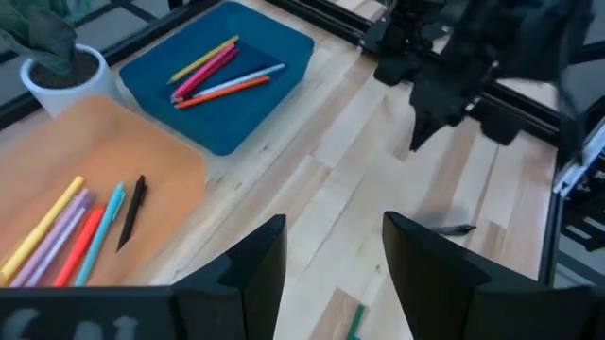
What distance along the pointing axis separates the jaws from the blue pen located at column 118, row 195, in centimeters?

25.3 centimeters

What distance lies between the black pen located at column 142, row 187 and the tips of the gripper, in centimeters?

36.1 centimeters

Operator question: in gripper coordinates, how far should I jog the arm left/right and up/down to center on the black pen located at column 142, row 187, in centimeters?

22.3 centimeters to the left, 9.7 centimeters down

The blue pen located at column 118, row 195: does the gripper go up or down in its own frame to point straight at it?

down

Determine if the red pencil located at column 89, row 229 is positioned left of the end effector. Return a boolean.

true

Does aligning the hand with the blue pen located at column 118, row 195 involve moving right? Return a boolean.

false

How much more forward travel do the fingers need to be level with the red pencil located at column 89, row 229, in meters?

0.213 meters

